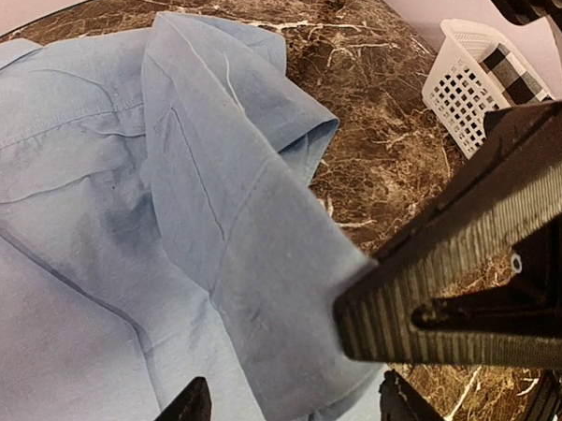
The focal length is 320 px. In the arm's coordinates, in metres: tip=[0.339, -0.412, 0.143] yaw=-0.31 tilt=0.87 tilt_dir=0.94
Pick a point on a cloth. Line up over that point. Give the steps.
Cloth: at (171, 253)
Where the gripper would land: (233, 368)
Gap right in the image ≈ -0.045 m
Gap up in the image ≈ 0.073 m
Image right, in the arm's axes = (cos(yaw), sin(yaw)) = (cos(-0.31), sin(-0.31)) = (0.952, -0.305)
Image up, in the arm's axes = (-sin(yaw), cos(yaw)) = (0.305, 0.952)
Move = gap right × image right + gap up × image up = -0.045 × (0.952, -0.305) + 0.073 × (0.305, 0.952) = (-0.021, 0.083) m
Target = tip + move = (0.339, -0.412) + (-0.021, 0.083) = (0.318, -0.329) m
Length of the move = √((-0.021)² + 0.083²) = 0.086 m
Lined up to begin with (within 0.02 m)? 0.086 ≥ 0.02, so no
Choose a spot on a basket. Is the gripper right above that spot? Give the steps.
Basket: at (460, 93)
Where the gripper would land: (233, 368)
Gap right in the image ≈ 0.228 m
Gap up in the image ≈ 0.269 m
Image right, in the arm's axes = (cos(yaw), sin(yaw)) = (cos(-0.31), sin(-0.31)) = (0.952, -0.305)
Image up, in the arm's axes = (-sin(yaw), cos(yaw)) = (0.305, 0.952)
Move = gap right × image right + gap up × image up = 0.228 × (0.952, -0.305) + 0.269 × (0.305, 0.952) = (0.299, 0.187) m
Target = tip + move = (0.339, -0.412) + (0.299, 0.187) = (0.638, -0.225) m
Length of the move = √(0.299² + 0.187²) = 0.353 m
Lined up (within 0.02 m)? 0.353 ≥ 0.02, so no
